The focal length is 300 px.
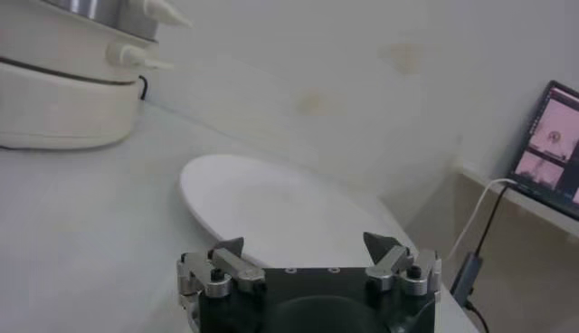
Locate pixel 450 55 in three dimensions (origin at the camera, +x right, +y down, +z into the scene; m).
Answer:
(0.361, -0.264, 0.670)

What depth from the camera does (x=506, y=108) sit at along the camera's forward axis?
70.2cm

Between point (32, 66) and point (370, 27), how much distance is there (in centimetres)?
60.2

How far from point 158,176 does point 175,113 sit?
1.149ft

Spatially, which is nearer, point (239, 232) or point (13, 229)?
point (13, 229)

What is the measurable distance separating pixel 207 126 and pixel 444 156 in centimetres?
57.6

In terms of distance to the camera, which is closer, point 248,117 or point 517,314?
point 248,117

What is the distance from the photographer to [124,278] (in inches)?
8.63

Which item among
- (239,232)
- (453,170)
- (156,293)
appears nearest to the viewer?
(156,293)

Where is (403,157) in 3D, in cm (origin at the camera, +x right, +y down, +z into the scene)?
(27.2, -3.5, 72.6)

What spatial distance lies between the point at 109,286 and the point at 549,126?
0.903 meters

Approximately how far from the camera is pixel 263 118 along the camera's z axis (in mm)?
696

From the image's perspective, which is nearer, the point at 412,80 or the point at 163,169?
the point at 163,169

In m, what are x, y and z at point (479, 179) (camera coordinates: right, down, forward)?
(0.408, 0.016, 0.642)

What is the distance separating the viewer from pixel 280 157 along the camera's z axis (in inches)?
28.09

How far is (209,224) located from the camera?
0.907 ft

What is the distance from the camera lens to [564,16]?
0.657 meters

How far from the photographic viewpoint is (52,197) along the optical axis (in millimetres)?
267

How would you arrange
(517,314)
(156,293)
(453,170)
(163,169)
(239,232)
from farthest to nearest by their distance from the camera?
(517,314), (453,170), (163,169), (239,232), (156,293)

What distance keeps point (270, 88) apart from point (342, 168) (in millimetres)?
257

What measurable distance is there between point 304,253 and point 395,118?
0.481m

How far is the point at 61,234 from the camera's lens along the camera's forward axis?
0.232 metres

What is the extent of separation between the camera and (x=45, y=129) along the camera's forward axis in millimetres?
305
